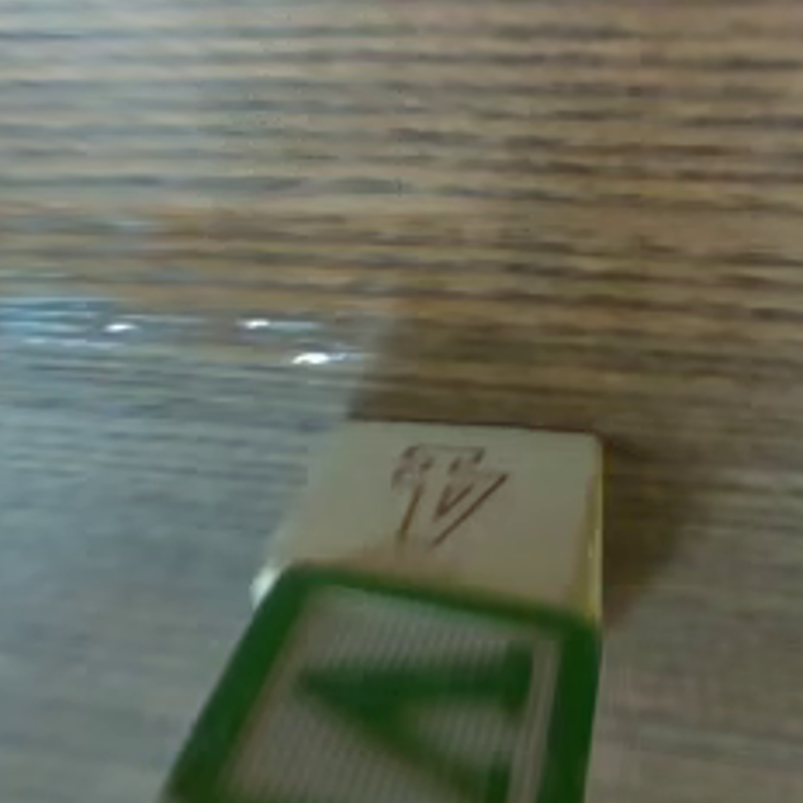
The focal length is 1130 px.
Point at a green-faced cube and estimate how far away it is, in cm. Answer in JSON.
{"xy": [385, 752], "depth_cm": 8.7}
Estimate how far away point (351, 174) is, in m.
0.117
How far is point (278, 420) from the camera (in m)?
0.134
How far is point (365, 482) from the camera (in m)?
0.120
